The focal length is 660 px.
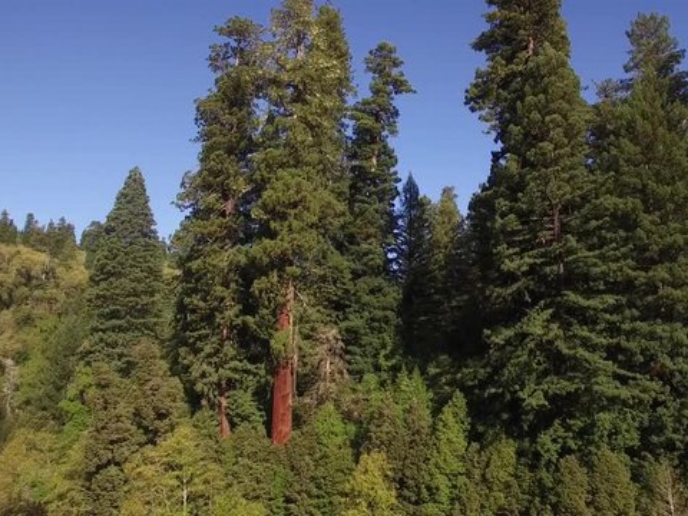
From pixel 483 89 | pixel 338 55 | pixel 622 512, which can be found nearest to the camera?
pixel 622 512

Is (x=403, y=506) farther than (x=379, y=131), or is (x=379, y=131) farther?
(x=379, y=131)

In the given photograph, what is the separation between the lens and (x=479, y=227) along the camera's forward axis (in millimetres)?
24977

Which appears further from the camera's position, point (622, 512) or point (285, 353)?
point (285, 353)

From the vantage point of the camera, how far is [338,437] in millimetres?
23975

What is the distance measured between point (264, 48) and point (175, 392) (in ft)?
48.5

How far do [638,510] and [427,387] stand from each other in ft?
31.2

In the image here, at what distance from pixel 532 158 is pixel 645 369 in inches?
301

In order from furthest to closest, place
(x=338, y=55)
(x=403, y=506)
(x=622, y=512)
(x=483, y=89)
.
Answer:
(x=338, y=55) → (x=483, y=89) → (x=403, y=506) → (x=622, y=512)

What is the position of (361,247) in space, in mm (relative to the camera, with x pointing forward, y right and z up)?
(31961, 891, 525)

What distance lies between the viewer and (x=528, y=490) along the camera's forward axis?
19537 millimetres

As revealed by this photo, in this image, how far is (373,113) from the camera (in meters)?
36.2

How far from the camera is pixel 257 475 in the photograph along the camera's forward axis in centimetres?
2419

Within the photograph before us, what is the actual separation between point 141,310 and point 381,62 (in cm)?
2303

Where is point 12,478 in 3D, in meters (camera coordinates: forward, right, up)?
(38.48, -18.46, -12.30)

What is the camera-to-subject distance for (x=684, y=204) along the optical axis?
20.1m

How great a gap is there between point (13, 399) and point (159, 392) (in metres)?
65.6

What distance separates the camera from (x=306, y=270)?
27872 millimetres

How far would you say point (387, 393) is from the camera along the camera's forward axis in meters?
23.4

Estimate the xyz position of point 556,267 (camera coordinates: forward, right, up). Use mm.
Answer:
(20623, 6828, -297)

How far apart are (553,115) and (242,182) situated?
43.8 feet

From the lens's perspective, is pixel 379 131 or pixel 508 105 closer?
pixel 508 105

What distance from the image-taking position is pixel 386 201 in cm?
3496
